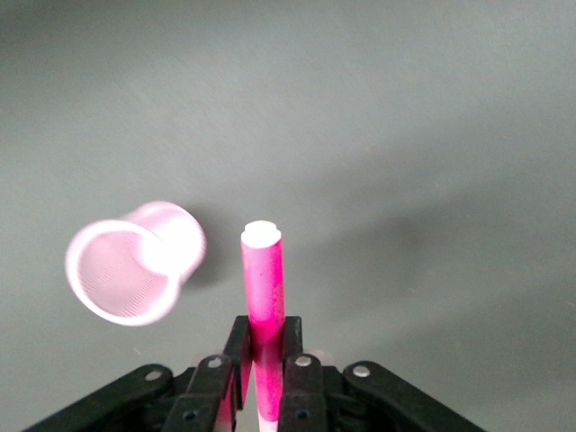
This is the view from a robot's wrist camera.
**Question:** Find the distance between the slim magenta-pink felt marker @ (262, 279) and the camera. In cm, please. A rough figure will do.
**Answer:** 13cm.

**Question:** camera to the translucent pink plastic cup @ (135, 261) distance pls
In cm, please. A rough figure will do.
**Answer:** 36cm.

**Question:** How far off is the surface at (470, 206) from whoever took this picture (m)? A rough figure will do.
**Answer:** 0.36m.

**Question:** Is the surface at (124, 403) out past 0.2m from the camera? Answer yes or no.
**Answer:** No.

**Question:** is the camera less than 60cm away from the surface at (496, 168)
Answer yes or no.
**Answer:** Yes.

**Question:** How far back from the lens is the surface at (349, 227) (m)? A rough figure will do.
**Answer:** 0.37m.

